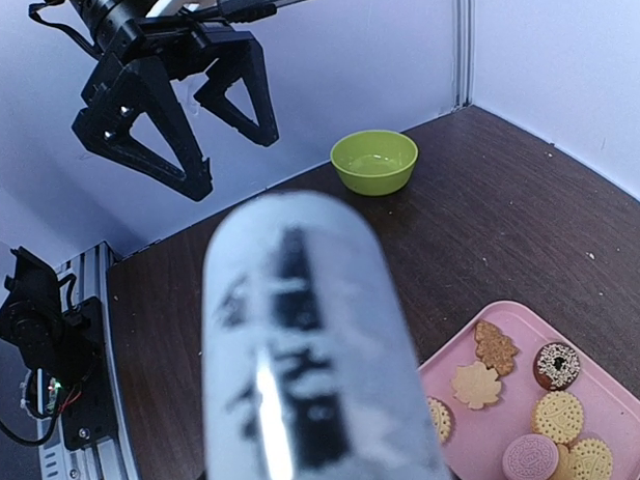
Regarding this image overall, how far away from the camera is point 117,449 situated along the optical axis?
26.0 centimetres

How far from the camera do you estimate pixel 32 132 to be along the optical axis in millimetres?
342

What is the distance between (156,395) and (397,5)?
0.64m

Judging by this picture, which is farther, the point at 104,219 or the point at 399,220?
the point at 104,219

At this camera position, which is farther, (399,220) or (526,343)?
(399,220)

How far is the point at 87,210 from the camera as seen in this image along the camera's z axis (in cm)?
44.6

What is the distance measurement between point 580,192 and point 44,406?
2.479 ft

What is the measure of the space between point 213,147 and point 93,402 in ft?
1.23

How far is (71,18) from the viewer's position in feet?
0.95

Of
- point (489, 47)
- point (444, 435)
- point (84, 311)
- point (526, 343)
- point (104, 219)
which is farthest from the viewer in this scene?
point (489, 47)

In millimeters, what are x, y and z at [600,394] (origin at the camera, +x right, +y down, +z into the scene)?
(249, 138, 223)

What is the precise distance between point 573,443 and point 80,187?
0.64 m

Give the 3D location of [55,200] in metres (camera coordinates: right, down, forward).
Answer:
(-0.385, -0.057, 0.411)

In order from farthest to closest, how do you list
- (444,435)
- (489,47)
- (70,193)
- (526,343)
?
(489,47) > (70,193) > (526,343) > (444,435)

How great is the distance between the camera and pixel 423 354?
11.71 inches

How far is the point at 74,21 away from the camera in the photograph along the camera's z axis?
0.963 ft

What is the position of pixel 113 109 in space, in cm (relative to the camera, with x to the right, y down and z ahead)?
(-10.4, -6.5, 14.7)

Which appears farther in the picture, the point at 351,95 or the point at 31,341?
the point at 351,95

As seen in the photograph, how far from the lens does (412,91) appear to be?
0.59 metres

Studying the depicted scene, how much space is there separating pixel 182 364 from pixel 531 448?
1.076 feet

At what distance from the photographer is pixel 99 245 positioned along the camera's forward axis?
1.580 ft

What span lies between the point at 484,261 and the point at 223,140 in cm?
38.7

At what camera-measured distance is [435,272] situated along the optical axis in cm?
35.8
